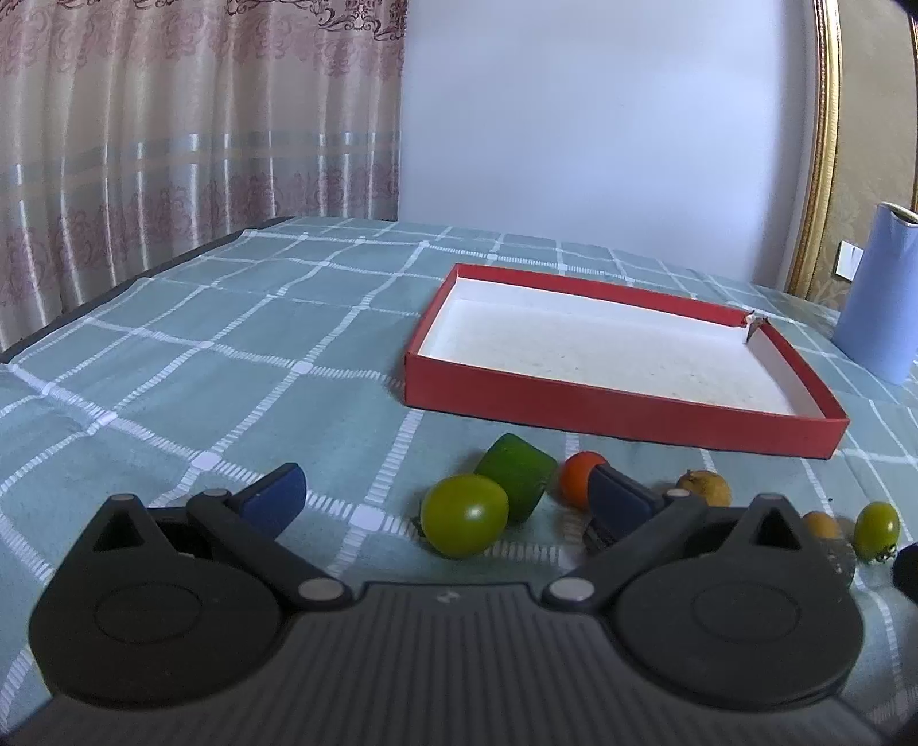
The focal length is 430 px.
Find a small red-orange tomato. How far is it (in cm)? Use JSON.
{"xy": [577, 480], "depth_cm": 18.3}
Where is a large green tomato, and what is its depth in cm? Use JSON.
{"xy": [465, 515], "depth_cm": 15.2}
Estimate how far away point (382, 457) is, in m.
0.212
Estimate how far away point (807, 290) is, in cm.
77.5
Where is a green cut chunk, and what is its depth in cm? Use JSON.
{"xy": [517, 474], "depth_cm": 17.3}
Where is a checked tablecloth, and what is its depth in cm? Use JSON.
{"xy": [241, 368], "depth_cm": 27.3}
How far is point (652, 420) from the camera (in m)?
0.222
